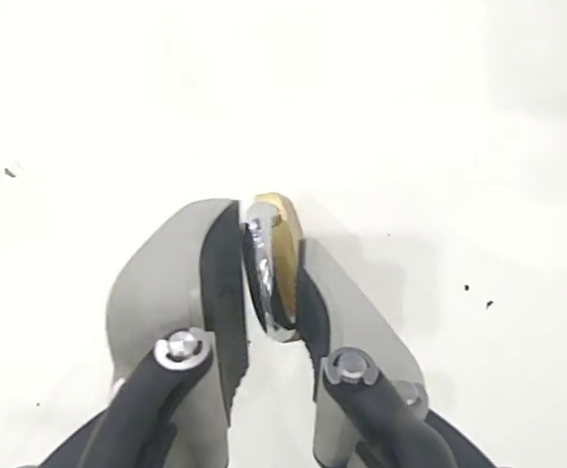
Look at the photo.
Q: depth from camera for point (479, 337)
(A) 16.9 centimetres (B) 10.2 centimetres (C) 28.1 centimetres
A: A
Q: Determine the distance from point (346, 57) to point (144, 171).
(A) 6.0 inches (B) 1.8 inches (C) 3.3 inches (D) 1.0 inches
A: C
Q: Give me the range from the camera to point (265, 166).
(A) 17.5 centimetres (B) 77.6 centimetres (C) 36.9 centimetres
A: A
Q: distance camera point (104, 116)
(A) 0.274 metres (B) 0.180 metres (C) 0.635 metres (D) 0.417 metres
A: B
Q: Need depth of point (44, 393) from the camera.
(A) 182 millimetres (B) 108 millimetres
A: A
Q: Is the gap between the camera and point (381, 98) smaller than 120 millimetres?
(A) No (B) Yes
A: A
